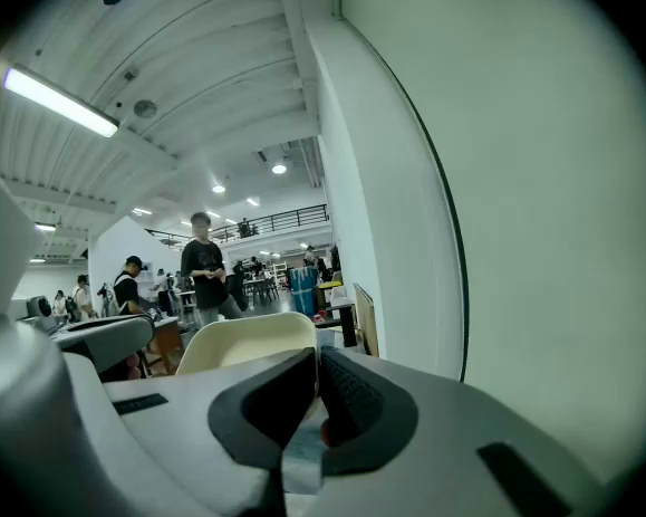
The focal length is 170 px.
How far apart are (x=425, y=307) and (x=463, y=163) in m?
0.368

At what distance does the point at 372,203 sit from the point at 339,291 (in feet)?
7.385

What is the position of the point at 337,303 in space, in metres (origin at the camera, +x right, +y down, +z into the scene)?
(0.150, 0.461, 1.694)

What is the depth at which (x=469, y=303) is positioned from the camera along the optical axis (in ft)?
1.156

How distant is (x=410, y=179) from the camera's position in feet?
1.336

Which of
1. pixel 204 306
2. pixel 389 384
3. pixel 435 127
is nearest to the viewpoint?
pixel 389 384

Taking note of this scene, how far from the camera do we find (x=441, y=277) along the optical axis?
0.393 m

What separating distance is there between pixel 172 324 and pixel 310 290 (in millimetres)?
2255

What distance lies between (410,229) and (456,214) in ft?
0.438

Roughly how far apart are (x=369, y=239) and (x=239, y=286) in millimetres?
2828

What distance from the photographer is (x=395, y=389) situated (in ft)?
0.203

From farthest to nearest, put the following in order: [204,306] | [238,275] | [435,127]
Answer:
[238,275] → [204,306] → [435,127]

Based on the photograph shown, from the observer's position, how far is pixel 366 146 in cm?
41.7

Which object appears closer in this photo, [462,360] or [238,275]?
[462,360]

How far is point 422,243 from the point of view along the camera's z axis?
0.400 metres

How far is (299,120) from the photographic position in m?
1.633

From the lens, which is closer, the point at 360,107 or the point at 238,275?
the point at 360,107

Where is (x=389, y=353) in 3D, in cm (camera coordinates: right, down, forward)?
(18.0, 25.4, 39.9)

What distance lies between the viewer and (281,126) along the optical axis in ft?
5.418

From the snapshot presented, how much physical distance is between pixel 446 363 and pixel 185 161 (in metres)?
3.012

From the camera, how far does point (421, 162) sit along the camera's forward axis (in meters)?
0.407

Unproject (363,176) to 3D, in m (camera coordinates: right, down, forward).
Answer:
(0.107, -0.216, 0.415)

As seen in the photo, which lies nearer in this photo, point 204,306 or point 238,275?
point 204,306
